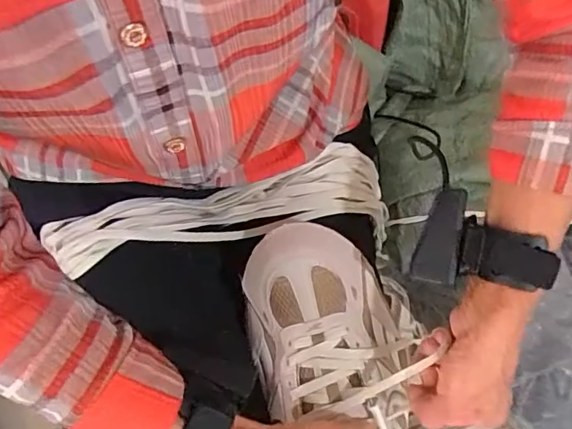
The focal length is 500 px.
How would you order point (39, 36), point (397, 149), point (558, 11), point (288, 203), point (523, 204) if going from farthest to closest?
point (397, 149) → point (288, 203) → point (523, 204) → point (558, 11) → point (39, 36)

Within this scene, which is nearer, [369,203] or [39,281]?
[39,281]

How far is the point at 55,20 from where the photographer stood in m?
0.217

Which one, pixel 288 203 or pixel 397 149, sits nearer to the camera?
pixel 288 203

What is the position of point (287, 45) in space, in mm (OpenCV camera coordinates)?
(1, -91, 271)

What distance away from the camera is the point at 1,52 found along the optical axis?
20.6cm

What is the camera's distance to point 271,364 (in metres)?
0.432

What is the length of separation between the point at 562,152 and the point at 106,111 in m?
0.264

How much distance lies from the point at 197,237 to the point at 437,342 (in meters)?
0.213

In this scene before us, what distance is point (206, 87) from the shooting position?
27.2cm

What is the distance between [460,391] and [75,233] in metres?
0.322

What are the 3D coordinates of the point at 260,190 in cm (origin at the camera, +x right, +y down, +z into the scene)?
(-2.3, -2.1, 45.4)

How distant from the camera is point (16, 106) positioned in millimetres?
237

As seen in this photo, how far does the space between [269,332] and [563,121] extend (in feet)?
0.881

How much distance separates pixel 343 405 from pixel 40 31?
33.0 centimetres

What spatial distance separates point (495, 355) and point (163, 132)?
25.2cm

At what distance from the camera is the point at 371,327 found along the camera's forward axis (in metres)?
0.426

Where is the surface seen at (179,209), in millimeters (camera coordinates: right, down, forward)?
(-93, -4, 442)

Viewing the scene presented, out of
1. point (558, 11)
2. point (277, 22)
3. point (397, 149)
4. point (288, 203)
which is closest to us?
point (277, 22)

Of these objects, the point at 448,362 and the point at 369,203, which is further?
the point at 369,203

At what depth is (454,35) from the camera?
0.754m

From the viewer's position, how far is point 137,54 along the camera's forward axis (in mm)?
247

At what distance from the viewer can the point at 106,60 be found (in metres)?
0.239
